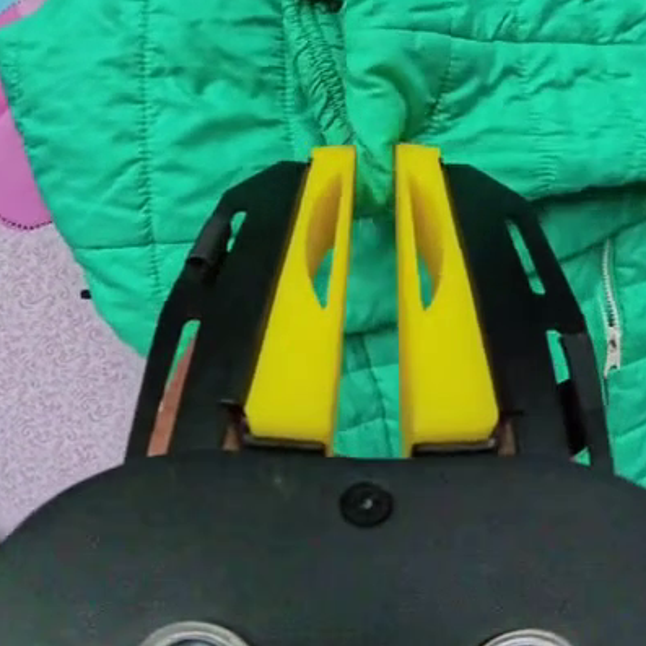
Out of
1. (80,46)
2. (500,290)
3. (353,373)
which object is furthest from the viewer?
(353,373)

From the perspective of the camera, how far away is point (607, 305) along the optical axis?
26.3 cm

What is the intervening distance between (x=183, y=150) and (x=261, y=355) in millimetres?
122

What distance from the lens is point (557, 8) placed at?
0.157 m

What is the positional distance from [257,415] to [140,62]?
15.1 centimetres

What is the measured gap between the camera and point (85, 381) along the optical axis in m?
0.247

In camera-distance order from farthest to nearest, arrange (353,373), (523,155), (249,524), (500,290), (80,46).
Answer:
(353,373) → (523,155) → (80,46) → (500,290) → (249,524)

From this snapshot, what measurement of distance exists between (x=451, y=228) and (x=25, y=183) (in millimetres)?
223

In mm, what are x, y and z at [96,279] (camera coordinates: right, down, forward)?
(-98, -14, 187)

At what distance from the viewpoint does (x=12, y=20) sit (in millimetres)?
176

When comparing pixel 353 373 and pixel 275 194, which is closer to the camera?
pixel 275 194

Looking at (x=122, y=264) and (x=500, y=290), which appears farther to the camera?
(x=122, y=264)

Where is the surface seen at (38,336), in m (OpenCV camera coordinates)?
(-0.158, 0.018, 0.234)

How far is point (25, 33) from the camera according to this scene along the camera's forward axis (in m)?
0.142

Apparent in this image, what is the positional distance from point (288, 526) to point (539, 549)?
3.1 centimetres

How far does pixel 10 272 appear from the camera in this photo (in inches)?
8.70

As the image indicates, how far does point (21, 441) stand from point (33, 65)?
0.218m

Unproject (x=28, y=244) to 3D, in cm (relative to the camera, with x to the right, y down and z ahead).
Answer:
(-15.9, -3.0, 21.8)

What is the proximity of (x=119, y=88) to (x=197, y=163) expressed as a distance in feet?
0.145

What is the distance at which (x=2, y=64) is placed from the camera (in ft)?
0.484

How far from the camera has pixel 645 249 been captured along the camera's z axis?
9.89 inches

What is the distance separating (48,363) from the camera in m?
0.240

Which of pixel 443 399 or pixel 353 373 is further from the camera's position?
pixel 353 373
